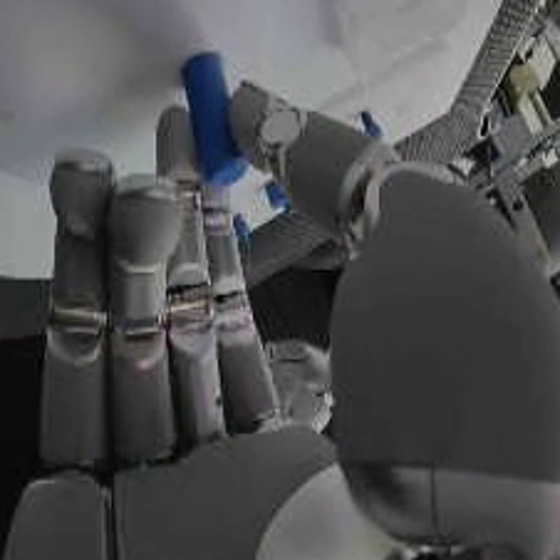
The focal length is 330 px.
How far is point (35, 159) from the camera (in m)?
0.12
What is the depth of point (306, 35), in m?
0.14
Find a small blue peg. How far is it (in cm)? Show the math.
Position in the image: (206, 110)
Endpoints: (197, 56), (228, 184)
Apparent size = √((228 − 197)² + (184 − 56)²) = 132 px
Real size ≈ 4.1 cm
Depth = focal length × real size ÷ apparent size = 330 × 4.1 ÷ 132 = 10.2 cm
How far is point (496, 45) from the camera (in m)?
0.25
